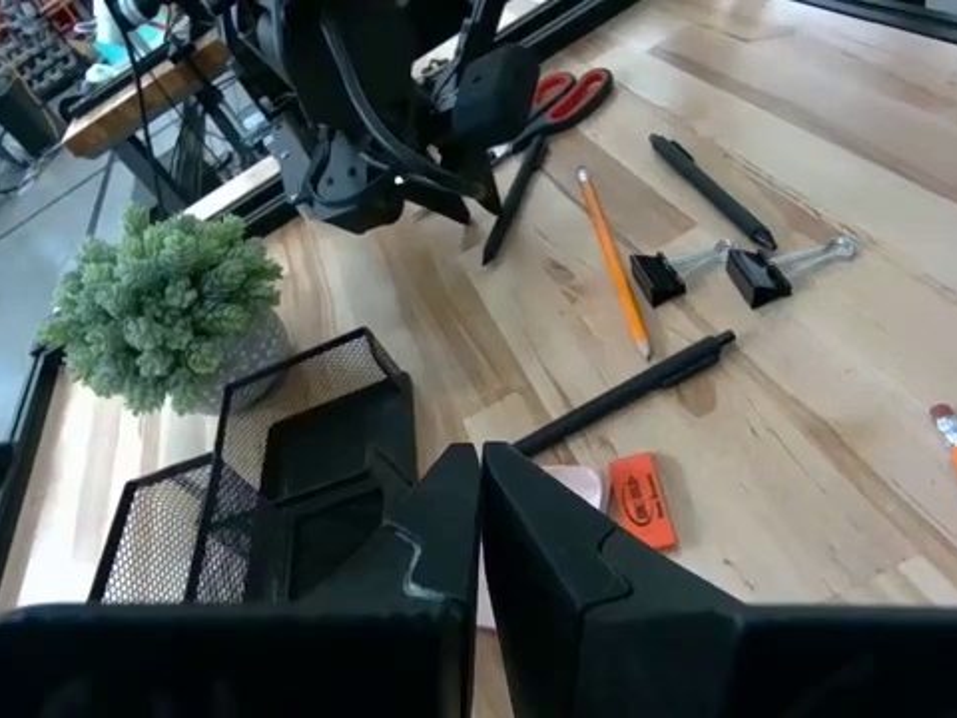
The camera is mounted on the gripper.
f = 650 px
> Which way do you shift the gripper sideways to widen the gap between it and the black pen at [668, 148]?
Left.
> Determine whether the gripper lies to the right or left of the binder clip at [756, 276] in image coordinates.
Left.
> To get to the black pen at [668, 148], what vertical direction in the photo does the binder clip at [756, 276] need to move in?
Up.
